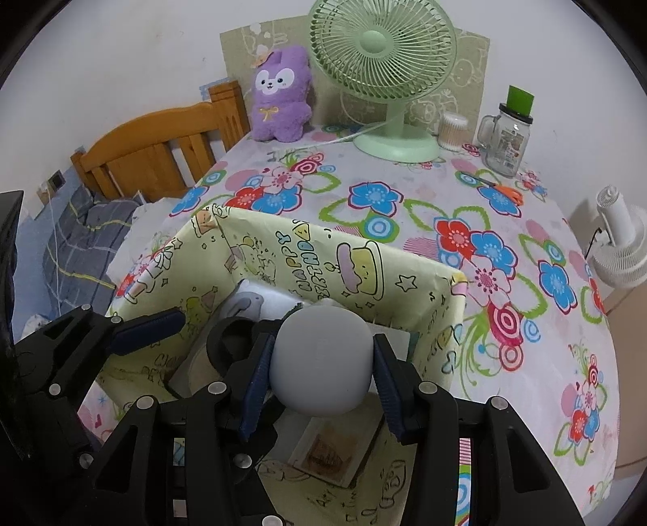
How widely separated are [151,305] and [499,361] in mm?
296

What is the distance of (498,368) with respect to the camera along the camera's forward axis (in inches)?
6.92

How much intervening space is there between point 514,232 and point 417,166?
0.20 metres

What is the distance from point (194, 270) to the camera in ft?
0.59

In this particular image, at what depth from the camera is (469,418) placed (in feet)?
0.21

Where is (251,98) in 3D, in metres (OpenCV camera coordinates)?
(-0.171, -0.440, 0.478)

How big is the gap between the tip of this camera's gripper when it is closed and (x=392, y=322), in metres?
0.07

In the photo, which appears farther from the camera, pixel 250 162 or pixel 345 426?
pixel 250 162

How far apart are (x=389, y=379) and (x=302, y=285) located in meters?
0.12

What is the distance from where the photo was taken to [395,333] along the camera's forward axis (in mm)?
154

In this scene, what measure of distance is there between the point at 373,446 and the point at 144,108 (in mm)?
926

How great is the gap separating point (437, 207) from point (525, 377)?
0.793 ft

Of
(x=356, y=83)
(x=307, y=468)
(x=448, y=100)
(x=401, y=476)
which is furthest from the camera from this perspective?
(x=448, y=100)

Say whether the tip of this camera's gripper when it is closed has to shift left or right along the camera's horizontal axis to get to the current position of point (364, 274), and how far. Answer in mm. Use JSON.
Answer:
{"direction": "right", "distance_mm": 26}

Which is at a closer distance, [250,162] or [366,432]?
[366,432]

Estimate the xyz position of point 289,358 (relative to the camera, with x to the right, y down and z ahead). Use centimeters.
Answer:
(-1.4, 3.6, 10.5)

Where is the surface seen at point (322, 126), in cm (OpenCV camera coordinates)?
(0.3, -35.4, 50.7)

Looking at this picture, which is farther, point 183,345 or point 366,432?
point 183,345

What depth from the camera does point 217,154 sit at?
2.033 ft

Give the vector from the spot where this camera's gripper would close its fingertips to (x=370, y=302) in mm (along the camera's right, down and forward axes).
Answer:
(33, -19, 42)

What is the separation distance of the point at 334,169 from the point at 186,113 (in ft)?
1.54

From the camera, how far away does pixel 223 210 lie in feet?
0.57

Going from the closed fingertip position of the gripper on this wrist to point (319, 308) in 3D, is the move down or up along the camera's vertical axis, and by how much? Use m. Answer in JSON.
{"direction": "up", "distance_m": 0.022}

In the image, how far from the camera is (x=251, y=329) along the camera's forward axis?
0.17 metres

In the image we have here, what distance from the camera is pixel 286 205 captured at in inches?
12.75

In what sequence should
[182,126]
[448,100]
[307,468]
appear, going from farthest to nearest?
[182,126] > [448,100] > [307,468]

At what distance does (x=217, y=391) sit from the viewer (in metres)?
0.07
